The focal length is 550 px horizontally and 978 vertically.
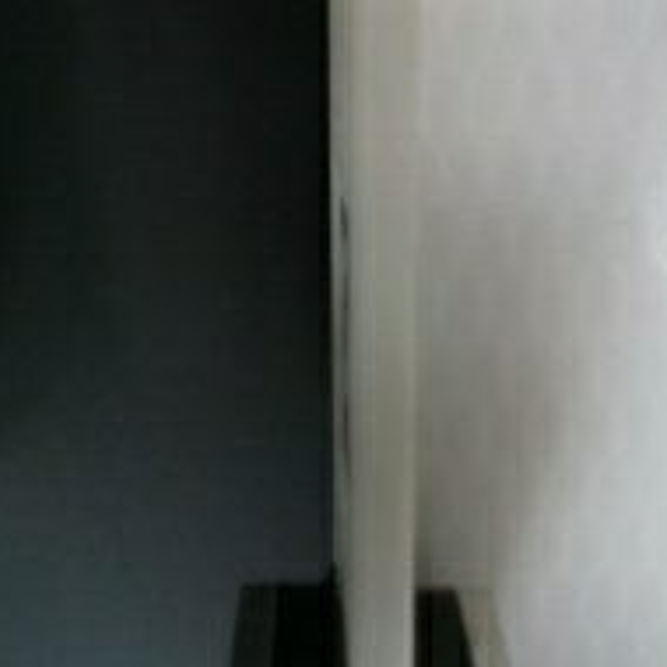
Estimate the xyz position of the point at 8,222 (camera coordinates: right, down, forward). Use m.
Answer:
(-0.057, -0.011, 0.097)

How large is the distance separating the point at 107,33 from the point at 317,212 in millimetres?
39

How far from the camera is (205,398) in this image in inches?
3.97

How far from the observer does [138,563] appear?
106 mm

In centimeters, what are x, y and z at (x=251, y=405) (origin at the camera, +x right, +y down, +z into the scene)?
(-1.5, 0.7, 10.1)

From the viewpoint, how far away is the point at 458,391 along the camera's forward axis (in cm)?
8.6

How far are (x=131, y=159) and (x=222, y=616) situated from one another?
0.051 metres

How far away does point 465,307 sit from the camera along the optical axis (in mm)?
84

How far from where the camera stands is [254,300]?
98 mm

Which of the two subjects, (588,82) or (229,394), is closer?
(588,82)

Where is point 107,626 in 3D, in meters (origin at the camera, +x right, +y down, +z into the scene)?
(-0.045, 0.032, 0.109)

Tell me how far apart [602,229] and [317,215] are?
44 millimetres

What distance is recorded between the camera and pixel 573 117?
81mm

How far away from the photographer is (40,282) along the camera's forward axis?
0.099 metres

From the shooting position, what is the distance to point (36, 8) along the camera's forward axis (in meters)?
0.092

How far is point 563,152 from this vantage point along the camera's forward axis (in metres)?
0.082

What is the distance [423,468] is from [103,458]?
0.195 ft

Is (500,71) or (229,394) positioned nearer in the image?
(500,71)

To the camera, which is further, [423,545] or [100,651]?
[100,651]

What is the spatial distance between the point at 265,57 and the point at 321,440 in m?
0.039
